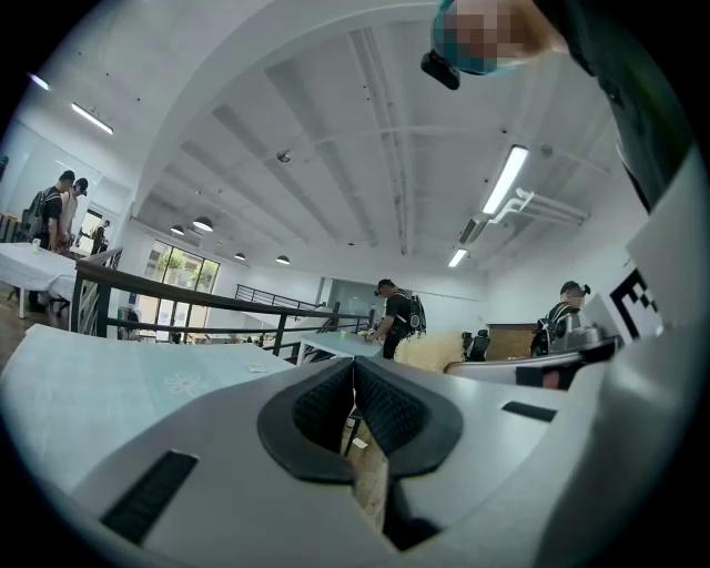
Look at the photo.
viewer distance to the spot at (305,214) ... 463.3 cm
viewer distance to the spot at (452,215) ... 307.2 cm
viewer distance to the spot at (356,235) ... 546.1 cm
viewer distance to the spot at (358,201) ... 368.9 cm
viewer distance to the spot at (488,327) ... 393.0 cm
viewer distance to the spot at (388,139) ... 180.2 cm
